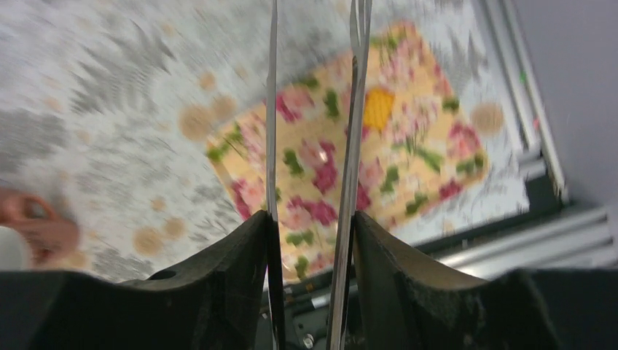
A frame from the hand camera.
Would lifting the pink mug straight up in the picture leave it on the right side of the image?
No
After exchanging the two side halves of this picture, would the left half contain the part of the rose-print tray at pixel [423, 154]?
Yes
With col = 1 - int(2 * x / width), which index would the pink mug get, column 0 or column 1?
Column 1
